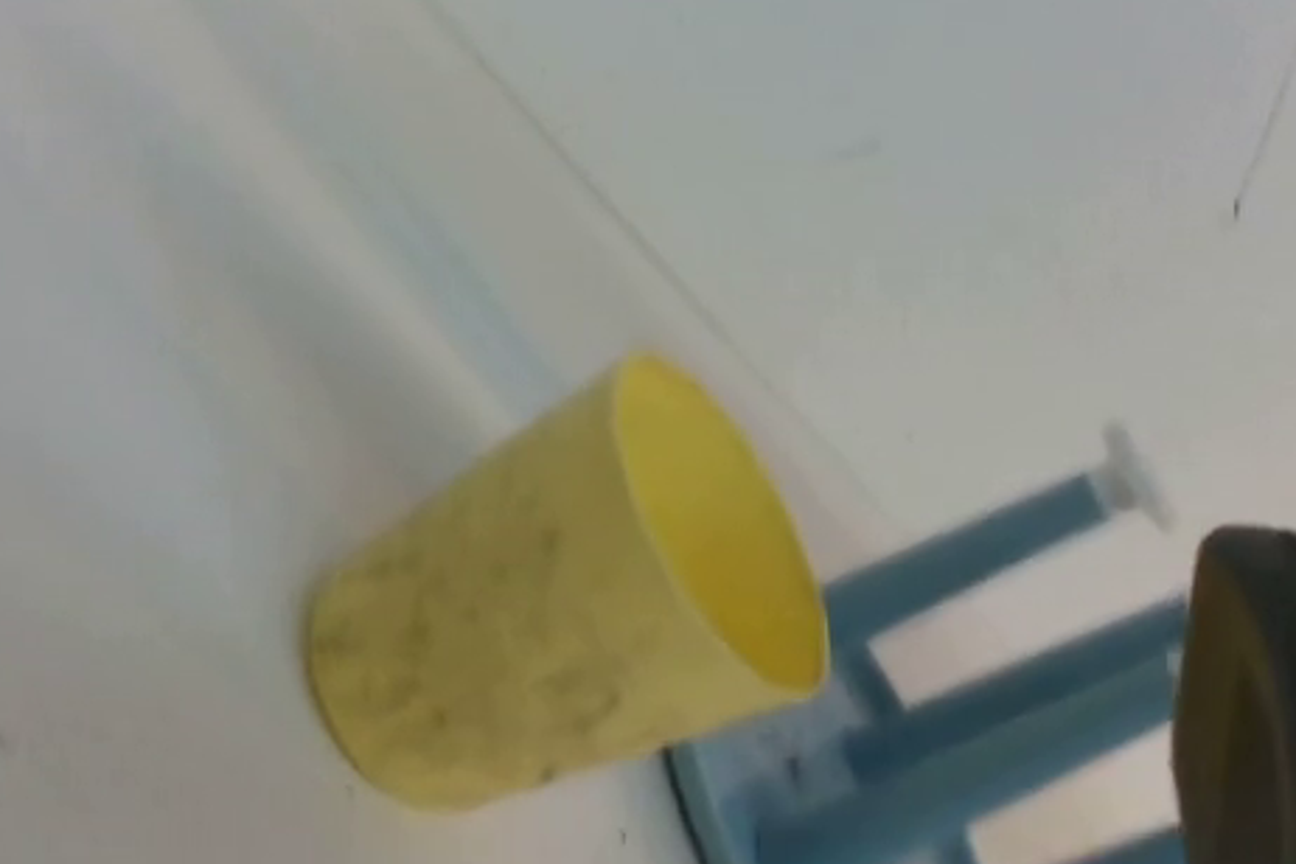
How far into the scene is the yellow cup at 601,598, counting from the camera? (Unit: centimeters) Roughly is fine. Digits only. 29
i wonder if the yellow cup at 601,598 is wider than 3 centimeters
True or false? true
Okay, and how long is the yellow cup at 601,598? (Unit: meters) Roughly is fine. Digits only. 0.10
